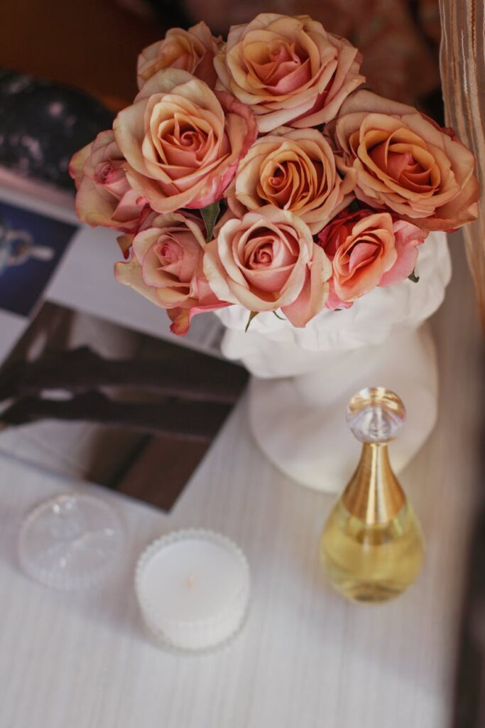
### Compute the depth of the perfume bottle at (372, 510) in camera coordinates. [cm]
86.4 centimeters

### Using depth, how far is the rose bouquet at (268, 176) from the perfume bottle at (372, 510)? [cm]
24.0 centimeters

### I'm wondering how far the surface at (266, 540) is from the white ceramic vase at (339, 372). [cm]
12.9 centimeters

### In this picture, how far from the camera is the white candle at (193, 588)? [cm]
89.3 centimeters

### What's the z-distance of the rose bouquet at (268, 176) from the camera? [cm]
74.2 centimeters

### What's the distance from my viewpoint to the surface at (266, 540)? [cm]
95.8 centimeters

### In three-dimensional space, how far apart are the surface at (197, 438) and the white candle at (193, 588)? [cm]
14.3 centimeters

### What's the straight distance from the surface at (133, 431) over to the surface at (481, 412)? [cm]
25.9 centimeters

